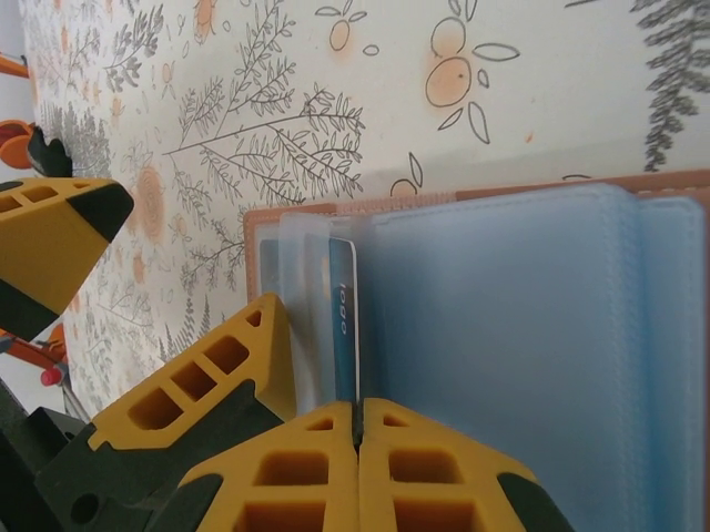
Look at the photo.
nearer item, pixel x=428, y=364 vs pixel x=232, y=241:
pixel x=428, y=364
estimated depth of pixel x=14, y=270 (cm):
16.8
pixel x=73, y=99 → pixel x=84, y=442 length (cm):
36.3
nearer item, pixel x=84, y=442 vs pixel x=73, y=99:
pixel x=84, y=442
